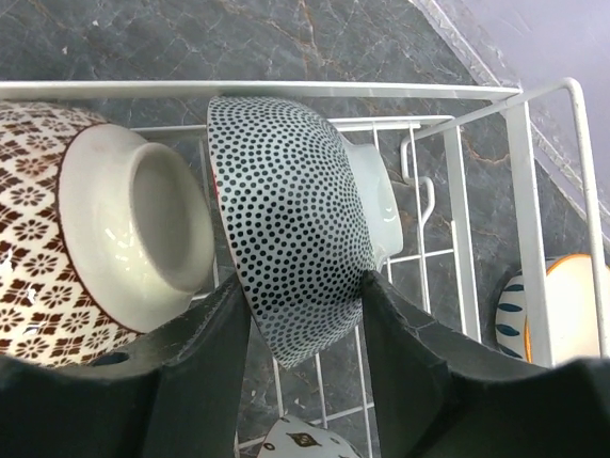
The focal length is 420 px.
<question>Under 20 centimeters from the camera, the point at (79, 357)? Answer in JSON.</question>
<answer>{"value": true}</answer>
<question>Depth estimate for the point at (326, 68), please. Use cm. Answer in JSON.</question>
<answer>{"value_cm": 29.6}</answer>
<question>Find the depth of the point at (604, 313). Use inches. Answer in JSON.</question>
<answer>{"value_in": 7.2}</answer>
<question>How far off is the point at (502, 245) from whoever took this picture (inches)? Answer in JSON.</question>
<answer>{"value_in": 13.8}</answer>
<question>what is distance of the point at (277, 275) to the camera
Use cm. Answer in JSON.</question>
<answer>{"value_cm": 13.0}</answer>
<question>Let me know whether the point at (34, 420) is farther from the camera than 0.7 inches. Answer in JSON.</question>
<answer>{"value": true}</answer>
